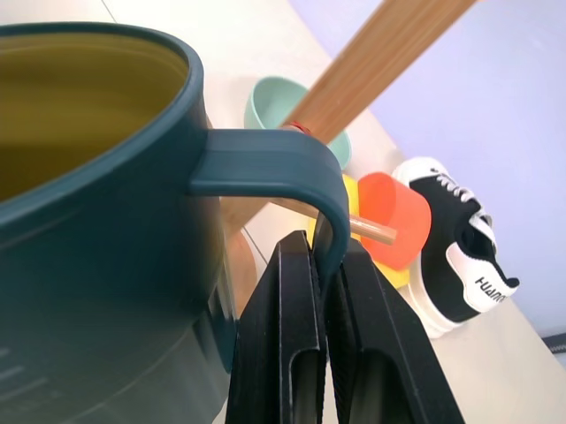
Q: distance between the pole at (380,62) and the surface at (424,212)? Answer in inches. The distance is about 10.0 inches.
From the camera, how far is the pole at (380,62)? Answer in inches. About 4.7 inches from the camera.
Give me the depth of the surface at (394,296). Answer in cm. Approximately 6.9 centimetres.
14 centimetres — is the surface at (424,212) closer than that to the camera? No
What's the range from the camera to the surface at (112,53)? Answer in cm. Estimated at 8.6 centimetres.
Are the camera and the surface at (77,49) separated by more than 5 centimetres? Yes
